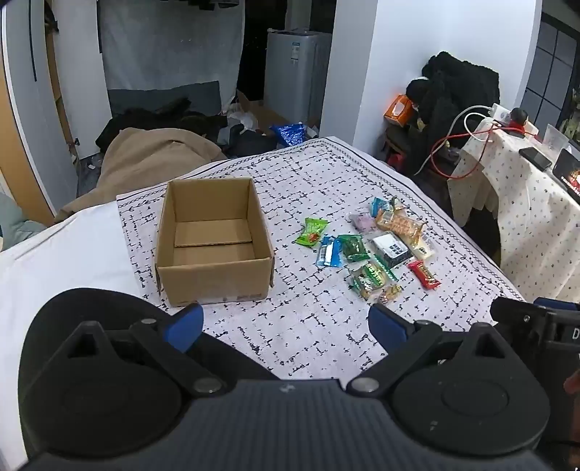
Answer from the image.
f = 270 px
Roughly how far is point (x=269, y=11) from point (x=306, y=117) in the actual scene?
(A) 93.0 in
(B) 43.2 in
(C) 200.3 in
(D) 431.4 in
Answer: (B)
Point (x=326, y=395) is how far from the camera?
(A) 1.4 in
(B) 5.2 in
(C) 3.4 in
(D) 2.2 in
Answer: (D)
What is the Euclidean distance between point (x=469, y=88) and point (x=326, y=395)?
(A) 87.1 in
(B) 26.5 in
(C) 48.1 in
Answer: (C)
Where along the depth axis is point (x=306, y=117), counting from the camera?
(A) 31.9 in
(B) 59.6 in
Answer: (B)
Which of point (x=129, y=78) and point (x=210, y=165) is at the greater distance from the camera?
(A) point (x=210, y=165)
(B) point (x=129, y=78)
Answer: (B)
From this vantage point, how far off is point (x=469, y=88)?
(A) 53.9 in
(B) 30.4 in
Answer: (B)
